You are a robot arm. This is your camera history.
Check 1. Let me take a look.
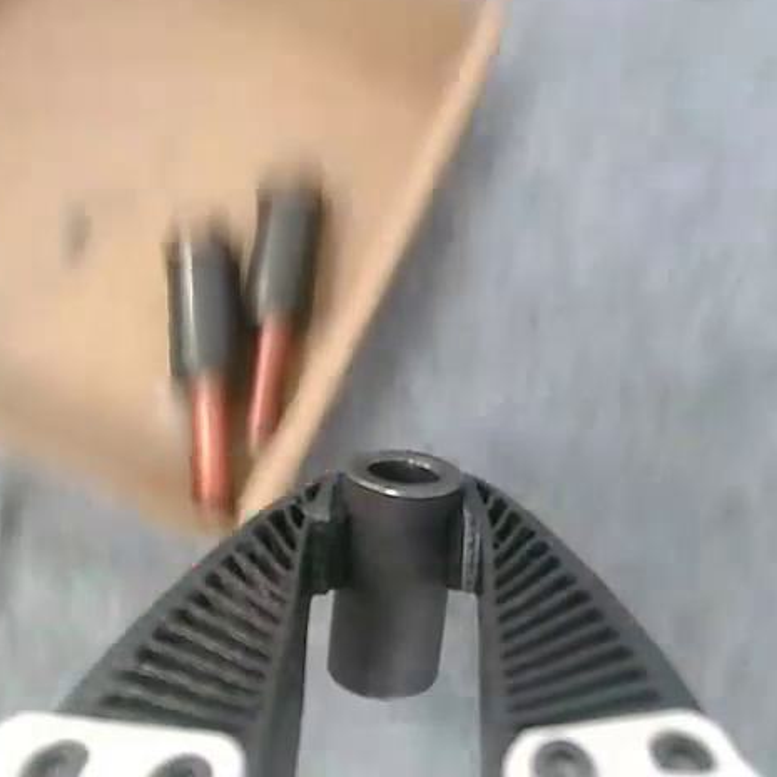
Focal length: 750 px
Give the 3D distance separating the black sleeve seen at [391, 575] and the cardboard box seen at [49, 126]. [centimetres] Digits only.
20.1
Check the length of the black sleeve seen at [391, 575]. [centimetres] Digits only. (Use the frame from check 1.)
3.8
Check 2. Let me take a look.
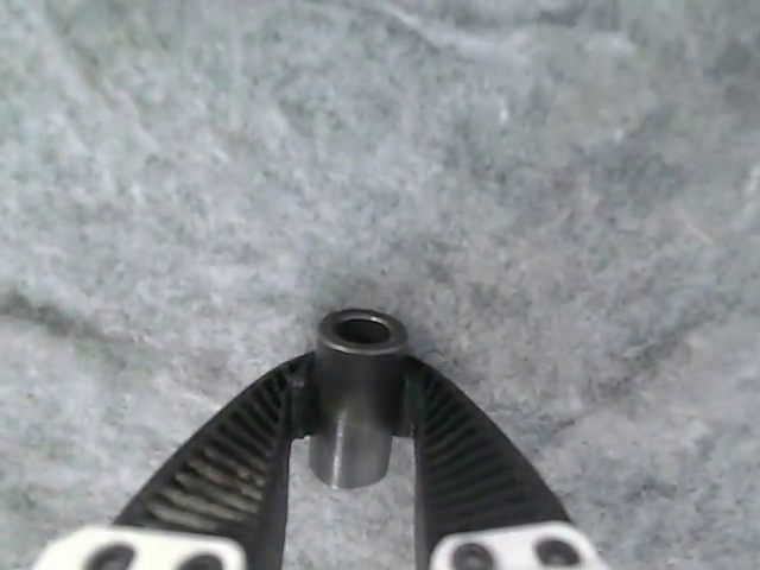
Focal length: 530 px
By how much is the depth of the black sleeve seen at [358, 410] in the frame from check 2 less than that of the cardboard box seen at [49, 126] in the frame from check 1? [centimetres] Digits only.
13.0
